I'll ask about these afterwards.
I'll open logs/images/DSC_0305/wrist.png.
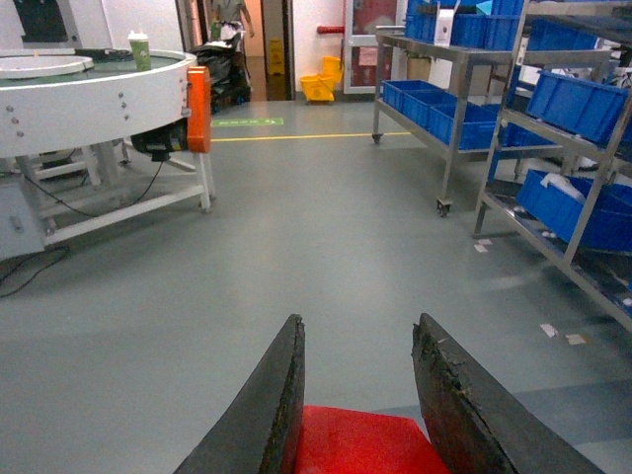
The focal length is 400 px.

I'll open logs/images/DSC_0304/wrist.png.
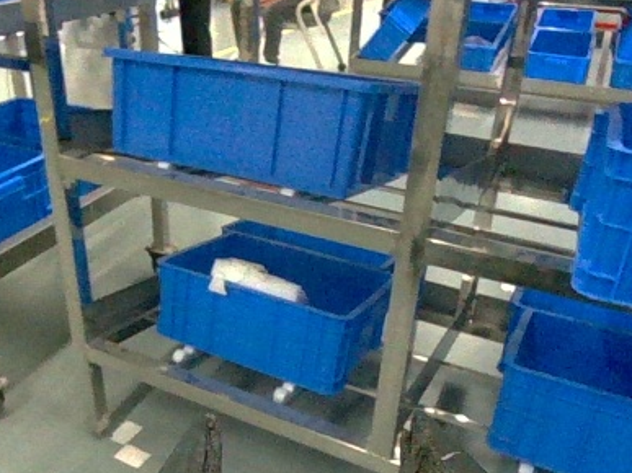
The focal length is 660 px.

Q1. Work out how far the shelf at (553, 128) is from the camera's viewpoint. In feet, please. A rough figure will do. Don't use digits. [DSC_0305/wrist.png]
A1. five feet

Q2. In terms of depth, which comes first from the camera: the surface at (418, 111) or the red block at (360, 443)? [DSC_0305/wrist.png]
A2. the red block at (360, 443)

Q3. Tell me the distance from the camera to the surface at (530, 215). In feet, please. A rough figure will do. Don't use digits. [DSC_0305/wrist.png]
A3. six feet

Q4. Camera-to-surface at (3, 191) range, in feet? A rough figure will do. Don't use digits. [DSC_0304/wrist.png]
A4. five feet

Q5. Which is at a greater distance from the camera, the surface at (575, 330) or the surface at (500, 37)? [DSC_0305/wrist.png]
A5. the surface at (500, 37)

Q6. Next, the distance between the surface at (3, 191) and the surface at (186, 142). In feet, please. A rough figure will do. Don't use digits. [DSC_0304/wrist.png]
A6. two feet

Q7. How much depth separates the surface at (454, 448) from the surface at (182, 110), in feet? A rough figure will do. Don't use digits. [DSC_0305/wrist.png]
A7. six feet

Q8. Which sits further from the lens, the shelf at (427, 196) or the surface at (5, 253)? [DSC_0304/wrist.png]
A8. the surface at (5, 253)

